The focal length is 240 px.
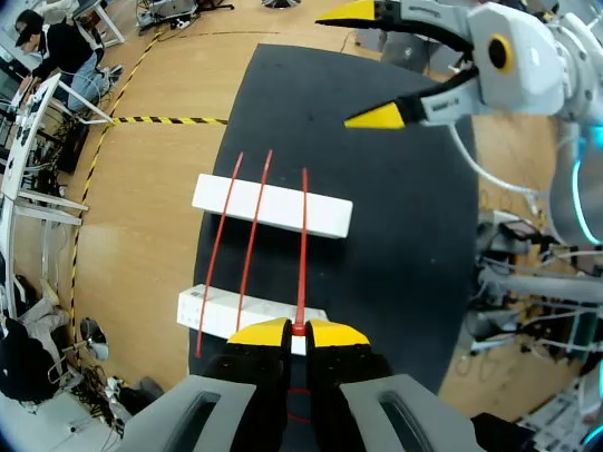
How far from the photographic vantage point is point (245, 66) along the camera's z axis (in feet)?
4.433

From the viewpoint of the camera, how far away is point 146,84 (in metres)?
1.342

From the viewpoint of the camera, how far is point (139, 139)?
4.270ft

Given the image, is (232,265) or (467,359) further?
(467,359)

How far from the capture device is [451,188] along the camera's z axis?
52.1 centimetres

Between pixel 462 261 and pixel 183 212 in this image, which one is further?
pixel 183 212

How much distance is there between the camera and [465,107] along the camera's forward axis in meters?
0.141

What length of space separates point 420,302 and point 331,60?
0.683m

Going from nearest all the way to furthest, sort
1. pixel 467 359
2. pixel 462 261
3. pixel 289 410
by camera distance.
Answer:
pixel 289 410, pixel 462 261, pixel 467 359

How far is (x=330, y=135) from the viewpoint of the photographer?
52.4 centimetres

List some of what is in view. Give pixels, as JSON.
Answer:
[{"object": "red tape", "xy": [302, 261]}]

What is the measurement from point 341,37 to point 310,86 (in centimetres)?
142.9

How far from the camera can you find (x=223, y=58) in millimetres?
1358

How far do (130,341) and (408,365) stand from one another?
1691 millimetres

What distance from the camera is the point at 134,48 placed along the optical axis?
4.541 feet

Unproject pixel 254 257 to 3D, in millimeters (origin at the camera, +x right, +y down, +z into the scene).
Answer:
(-100, 68, 497)

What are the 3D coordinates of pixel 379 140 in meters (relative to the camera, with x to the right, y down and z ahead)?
(0.190, -0.206, 0.526)

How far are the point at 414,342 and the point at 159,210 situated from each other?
4.713 ft
